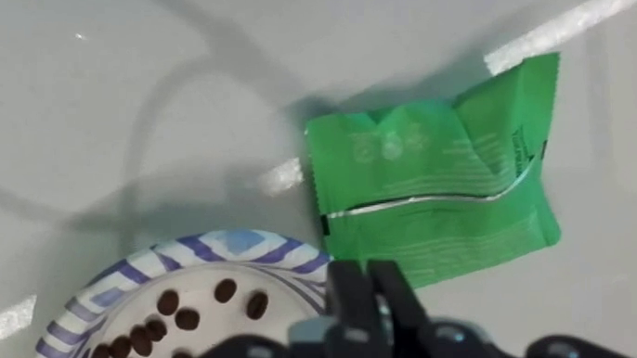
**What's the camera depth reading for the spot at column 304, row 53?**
26.2 cm

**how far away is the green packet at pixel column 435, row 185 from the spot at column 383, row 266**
10.8 cm

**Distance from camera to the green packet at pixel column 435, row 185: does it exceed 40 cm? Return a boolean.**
false

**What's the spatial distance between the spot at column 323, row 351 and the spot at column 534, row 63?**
17.5 cm

